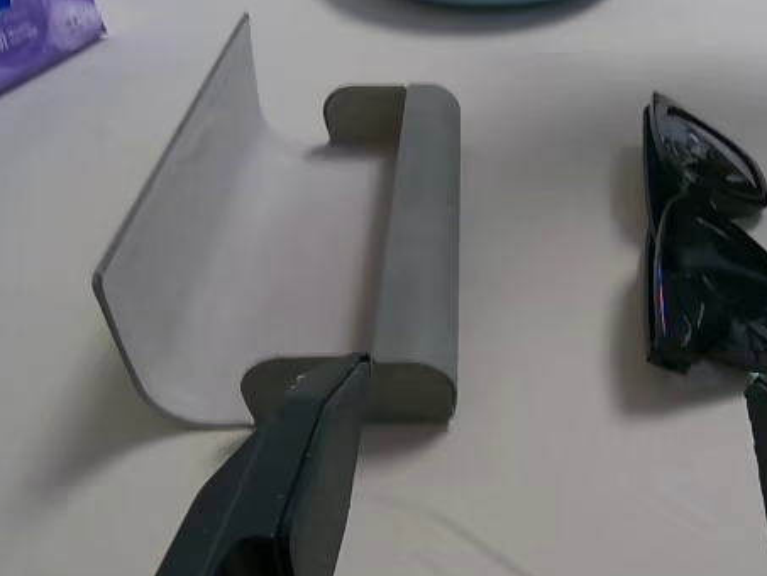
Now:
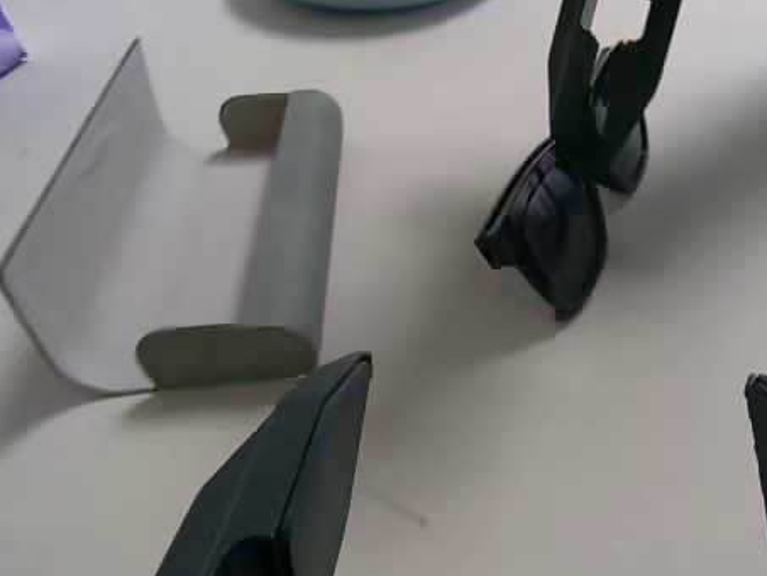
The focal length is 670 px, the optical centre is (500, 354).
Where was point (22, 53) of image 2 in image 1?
[102, 29]
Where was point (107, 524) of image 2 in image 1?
out of view
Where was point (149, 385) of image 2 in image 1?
[249, 420]
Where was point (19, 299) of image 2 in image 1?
[115, 312]
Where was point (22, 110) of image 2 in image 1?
[102, 91]
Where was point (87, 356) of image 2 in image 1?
[176, 379]
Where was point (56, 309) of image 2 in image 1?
[150, 324]
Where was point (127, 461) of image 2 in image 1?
hidden
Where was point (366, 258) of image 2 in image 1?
[495, 281]
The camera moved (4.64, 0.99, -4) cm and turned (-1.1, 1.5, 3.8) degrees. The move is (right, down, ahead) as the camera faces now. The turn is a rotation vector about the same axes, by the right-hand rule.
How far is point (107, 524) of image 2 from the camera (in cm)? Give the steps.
Same point in image 1: out of view, so can't triangulate
Depth: about 20.5 cm
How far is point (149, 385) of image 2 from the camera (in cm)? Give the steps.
Same point in image 1: (249, 420)
Lens distortion: small
Without the rotation = (249, 420) rotated by (1.1, -1.5, -3.8) degrees = (234, 425)
Parallax in x = 234 - 149 = 85 px
Pixels from centre = 234 - 500 = -266 px
Depth = (focal length * move right - pixels from centre * move ahead) / parallax = (670 * 4.64 - (-266) * (-4)) / 85 = (3108.8 - 1064) / 85 = 2044.8 / 85 = 24.1 cm
